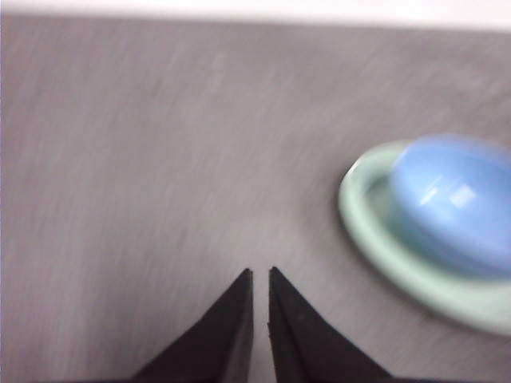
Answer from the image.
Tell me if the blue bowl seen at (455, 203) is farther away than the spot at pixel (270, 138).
nope

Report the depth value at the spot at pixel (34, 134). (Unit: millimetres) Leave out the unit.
347

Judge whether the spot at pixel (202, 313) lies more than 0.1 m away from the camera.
yep

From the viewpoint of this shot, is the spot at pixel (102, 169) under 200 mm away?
nope

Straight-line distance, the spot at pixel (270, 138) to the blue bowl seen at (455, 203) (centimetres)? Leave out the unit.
19.1

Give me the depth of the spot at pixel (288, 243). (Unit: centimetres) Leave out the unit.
28.6

